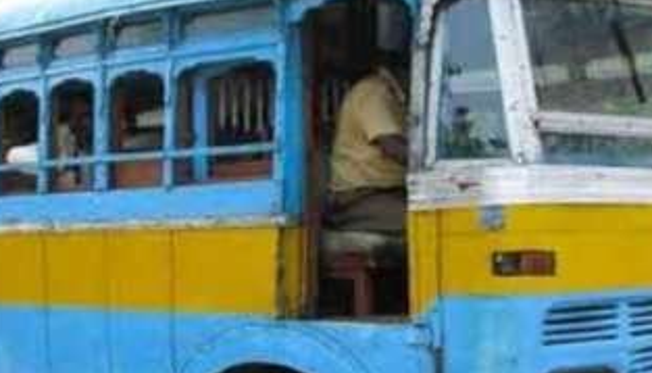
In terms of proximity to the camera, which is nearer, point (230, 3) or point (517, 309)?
point (517, 309)

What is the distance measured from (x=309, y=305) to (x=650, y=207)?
1.24 metres

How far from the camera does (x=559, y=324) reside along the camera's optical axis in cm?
531

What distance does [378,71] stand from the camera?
608cm

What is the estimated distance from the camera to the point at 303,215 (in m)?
5.92

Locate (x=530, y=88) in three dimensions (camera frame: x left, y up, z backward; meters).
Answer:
(-0.66, 0.32, -5.44)

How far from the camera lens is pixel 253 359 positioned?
233 inches

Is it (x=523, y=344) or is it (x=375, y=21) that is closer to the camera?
(x=523, y=344)

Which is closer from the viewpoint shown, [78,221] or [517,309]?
[517,309]

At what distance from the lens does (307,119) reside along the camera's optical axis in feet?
19.6

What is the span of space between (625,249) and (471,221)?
1.92ft

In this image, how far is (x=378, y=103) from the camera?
19.4 feet

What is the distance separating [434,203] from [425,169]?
127 millimetres

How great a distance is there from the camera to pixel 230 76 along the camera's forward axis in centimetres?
633

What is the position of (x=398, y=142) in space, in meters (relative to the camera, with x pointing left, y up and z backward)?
(-0.26, 0.15, -5.87)

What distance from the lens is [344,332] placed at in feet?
18.4

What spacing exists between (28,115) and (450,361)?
2.82 meters

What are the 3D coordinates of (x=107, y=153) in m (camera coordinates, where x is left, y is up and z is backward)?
(0.89, 0.14, -6.78)

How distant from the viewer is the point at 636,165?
5700mm

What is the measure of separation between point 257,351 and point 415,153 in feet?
3.17

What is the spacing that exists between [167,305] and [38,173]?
115 centimetres
